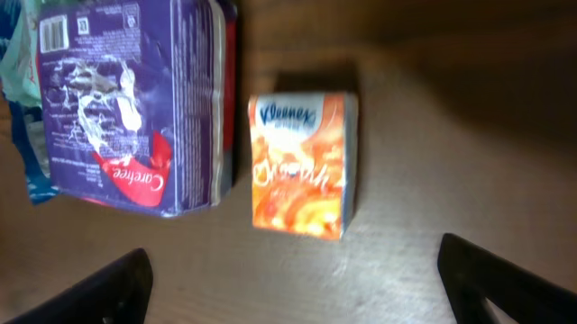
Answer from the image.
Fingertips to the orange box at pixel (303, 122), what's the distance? 7.2 centimeters
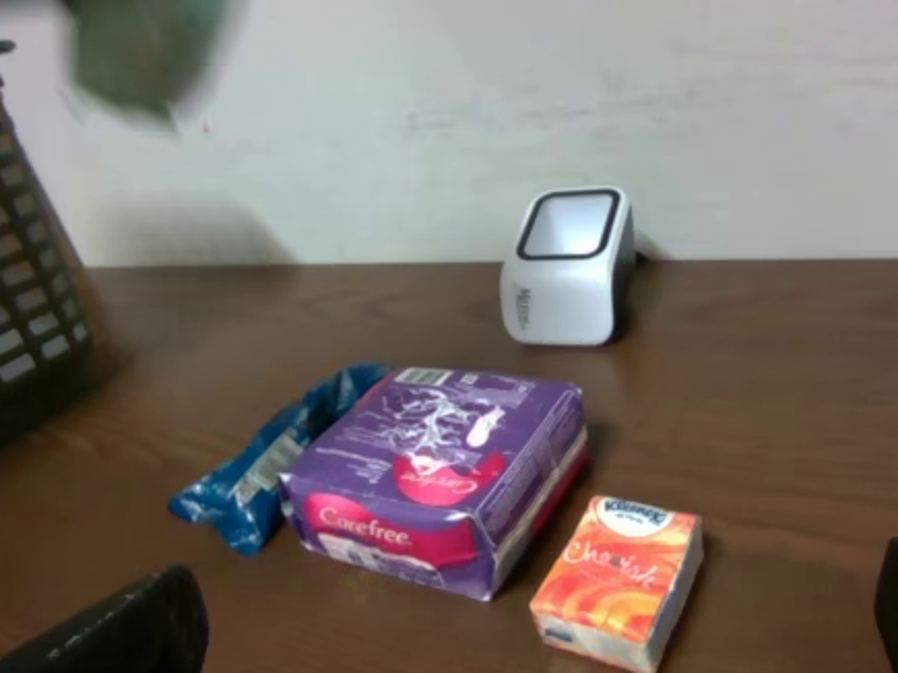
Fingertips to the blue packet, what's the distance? 31.9 centimeters
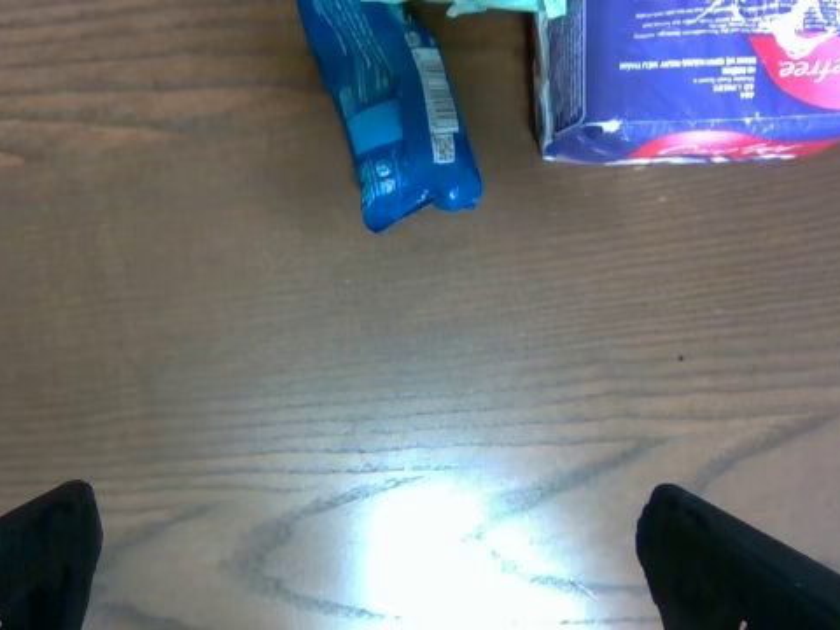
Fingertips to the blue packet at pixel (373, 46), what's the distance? 20.0 centimeters
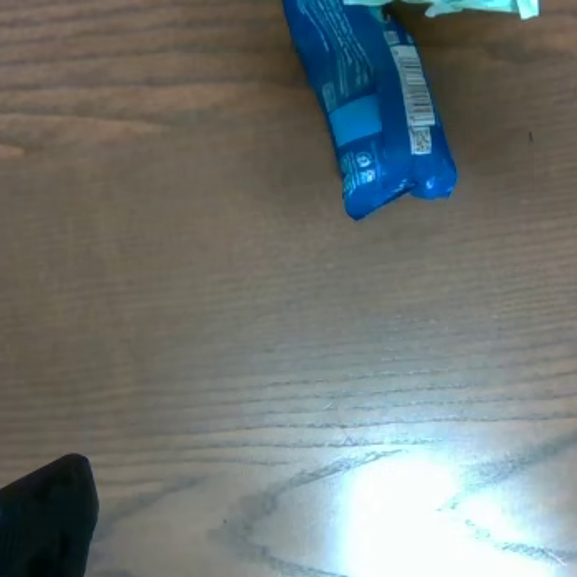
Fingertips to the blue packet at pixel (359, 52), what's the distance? 19.7 centimeters
